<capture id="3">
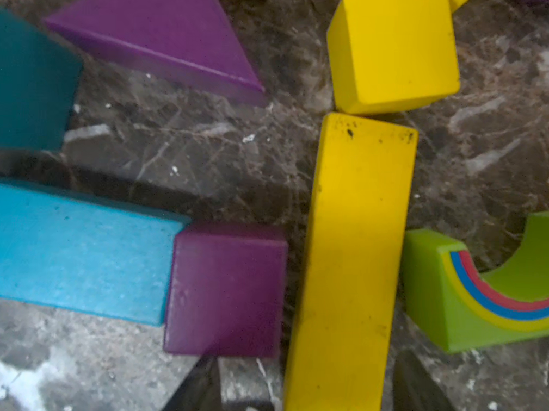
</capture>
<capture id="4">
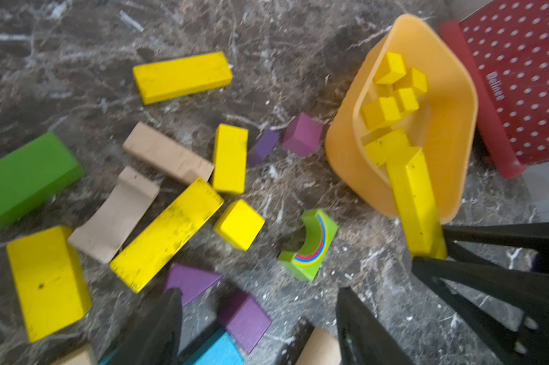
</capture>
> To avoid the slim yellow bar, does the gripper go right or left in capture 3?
Left.
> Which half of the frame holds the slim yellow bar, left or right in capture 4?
Left.
